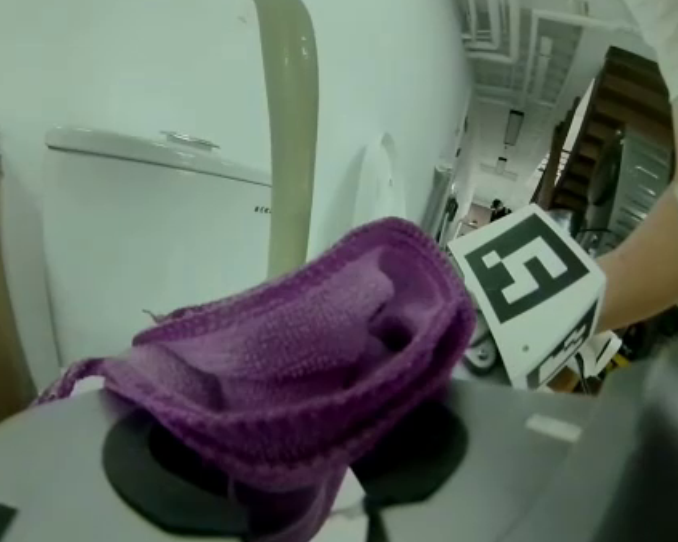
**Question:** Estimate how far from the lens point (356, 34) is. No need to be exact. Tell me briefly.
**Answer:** Seen from the camera, point (356, 34) lies at a depth of 65 centimetres.

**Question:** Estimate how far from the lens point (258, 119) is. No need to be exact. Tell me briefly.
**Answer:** Seen from the camera, point (258, 119) lies at a depth of 51 centimetres.

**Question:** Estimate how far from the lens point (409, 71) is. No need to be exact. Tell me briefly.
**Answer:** Seen from the camera, point (409, 71) lies at a depth of 107 centimetres.

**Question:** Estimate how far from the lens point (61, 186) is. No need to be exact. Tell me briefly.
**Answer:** Seen from the camera, point (61, 186) lies at a depth of 13 centimetres.

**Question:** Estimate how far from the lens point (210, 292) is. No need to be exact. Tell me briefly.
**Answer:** Seen from the camera, point (210, 292) lies at a depth of 38 centimetres.

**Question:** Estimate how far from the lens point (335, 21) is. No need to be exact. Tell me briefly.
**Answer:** Seen from the camera, point (335, 21) lies at a depth of 55 centimetres.

